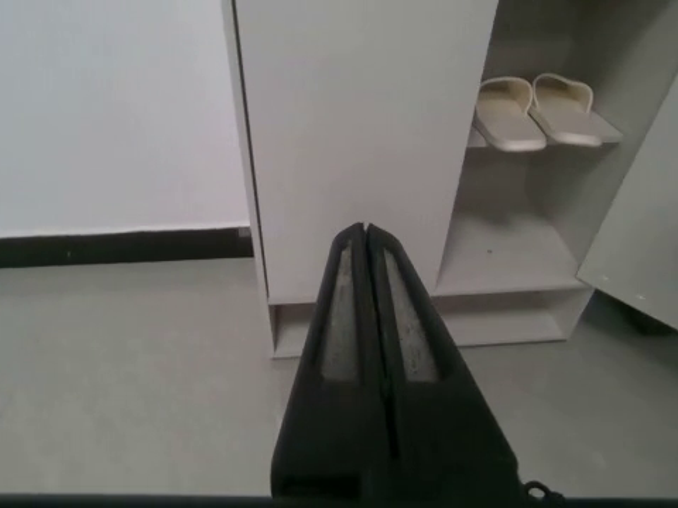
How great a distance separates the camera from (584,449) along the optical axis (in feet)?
2.314

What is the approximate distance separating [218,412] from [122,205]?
441mm

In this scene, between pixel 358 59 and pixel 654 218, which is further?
pixel 654 218

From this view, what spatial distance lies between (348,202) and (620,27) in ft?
1.509

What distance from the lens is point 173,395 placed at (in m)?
0.743

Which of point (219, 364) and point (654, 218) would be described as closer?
point (654, 218)

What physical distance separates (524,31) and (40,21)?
2.459 ft

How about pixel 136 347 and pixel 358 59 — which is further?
pixel 136 347

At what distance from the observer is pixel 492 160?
91.8 cm

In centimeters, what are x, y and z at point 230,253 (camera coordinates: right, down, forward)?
(-22.9, -0.2, 96.9)

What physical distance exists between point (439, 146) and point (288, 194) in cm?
18.7

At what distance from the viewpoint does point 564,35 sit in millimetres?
768

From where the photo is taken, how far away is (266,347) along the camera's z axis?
2.677 ft

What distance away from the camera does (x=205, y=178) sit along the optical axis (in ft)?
2.835

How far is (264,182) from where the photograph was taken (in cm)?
54.0

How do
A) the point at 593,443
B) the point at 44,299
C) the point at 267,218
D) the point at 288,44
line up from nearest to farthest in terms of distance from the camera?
the point at 288,44 → the point at 267,218 → the point at 593,443 → the point at 44,299

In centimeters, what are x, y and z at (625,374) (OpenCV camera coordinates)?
(49.2, 20.9, 80.1)

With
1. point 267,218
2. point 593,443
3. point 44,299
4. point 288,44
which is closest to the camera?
point 288,44

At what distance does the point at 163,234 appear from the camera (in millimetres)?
920

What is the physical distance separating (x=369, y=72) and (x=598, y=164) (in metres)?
0.430

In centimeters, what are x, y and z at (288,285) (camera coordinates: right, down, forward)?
(-7.2, 4.5, 65.6)

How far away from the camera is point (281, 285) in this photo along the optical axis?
2.142ft

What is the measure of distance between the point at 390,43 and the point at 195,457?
2.021 ft
